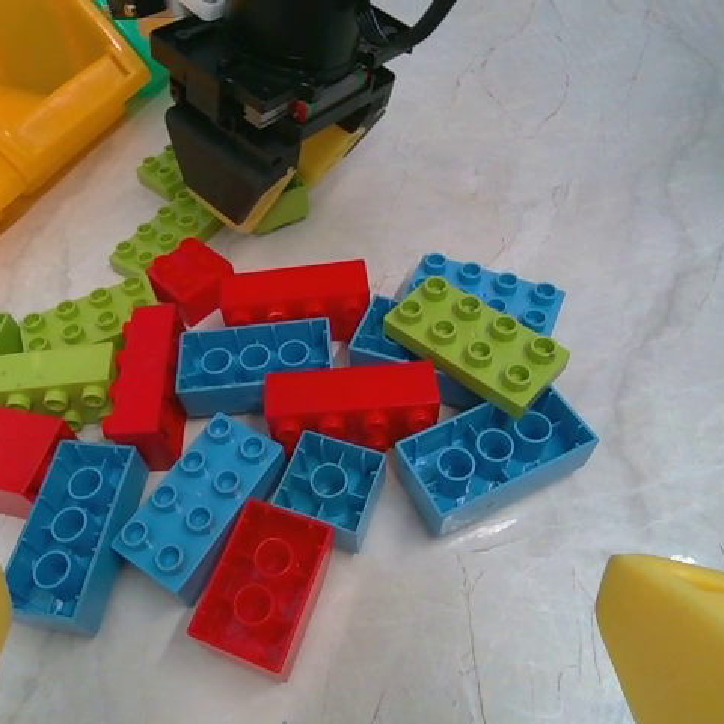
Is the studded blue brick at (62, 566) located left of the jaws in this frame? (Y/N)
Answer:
Y
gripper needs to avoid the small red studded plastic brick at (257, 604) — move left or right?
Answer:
right
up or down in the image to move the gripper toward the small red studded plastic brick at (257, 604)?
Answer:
down
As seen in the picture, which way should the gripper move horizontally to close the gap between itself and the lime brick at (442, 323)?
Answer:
right
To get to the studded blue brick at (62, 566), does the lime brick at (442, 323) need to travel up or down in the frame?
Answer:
down
